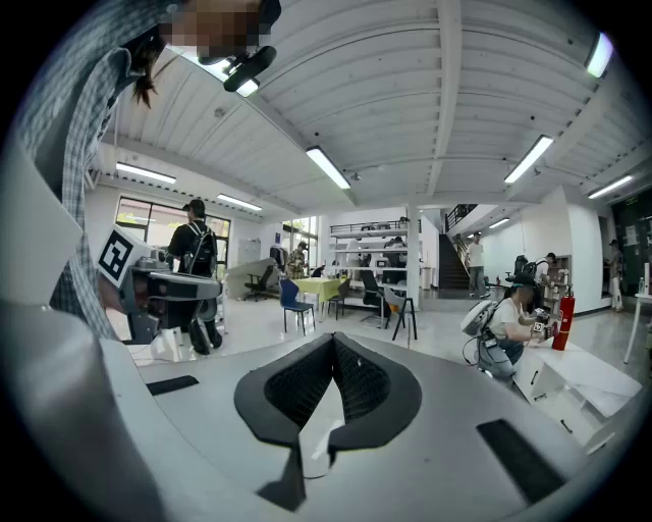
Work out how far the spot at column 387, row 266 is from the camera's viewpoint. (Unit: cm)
It's about 339.5cm away.

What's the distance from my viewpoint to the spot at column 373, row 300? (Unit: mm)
It's 2698mm away.

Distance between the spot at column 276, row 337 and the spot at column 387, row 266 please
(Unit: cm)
They're about 267.3cm apart.

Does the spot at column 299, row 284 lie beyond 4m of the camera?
no

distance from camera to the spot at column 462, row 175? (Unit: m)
2.360m from the camera.

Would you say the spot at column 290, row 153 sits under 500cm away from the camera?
yes

